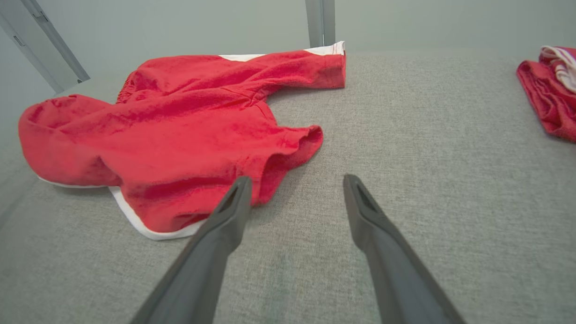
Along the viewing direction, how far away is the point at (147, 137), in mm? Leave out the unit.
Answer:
210
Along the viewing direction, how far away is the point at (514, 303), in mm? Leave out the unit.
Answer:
106
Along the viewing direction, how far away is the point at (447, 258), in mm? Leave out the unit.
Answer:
124
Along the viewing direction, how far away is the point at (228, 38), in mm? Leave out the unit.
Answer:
703
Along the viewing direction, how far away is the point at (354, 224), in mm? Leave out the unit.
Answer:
87
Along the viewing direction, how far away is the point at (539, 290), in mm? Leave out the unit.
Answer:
107
